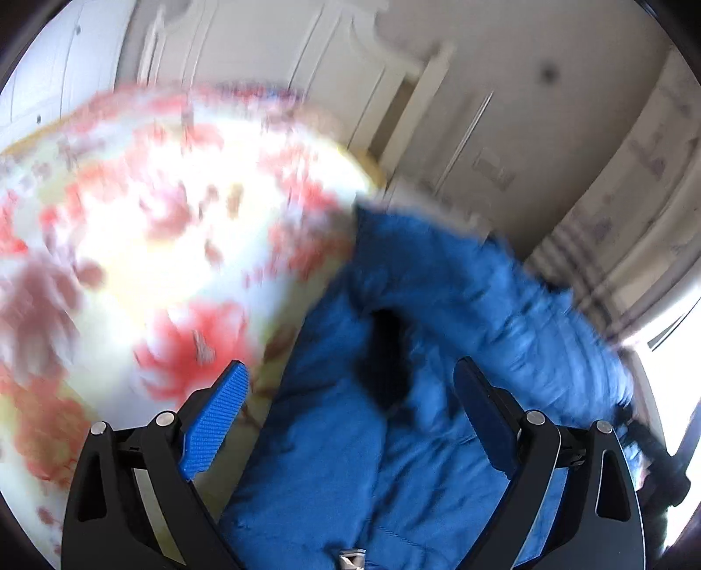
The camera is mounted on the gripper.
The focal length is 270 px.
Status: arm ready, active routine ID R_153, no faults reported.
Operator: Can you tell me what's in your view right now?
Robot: I see a blue denim-like garment at the edge of a bed with a floral cover, with a pale headboard and a checked cloth in the background.
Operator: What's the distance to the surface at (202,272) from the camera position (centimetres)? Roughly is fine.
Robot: It's 16 centimetres away.
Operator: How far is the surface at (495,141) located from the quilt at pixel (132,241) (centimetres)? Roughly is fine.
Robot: Around 111 centimetres, point to point.
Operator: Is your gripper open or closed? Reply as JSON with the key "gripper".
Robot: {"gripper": "open"}
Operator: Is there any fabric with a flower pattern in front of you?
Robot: Yes, there is fabric with a flower pattern.
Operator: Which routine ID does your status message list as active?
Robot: The active routine ID is R_153.
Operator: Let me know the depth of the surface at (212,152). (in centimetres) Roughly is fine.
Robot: Estimated at 20 centimetres.
